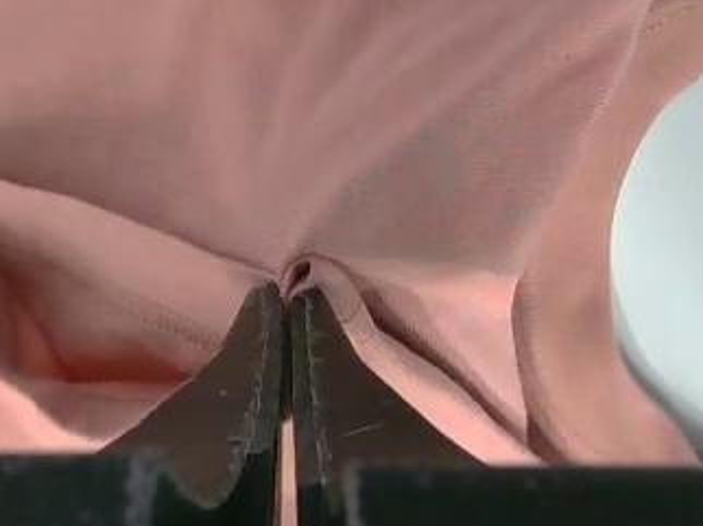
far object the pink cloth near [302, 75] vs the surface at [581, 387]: the surface at [581, 387]
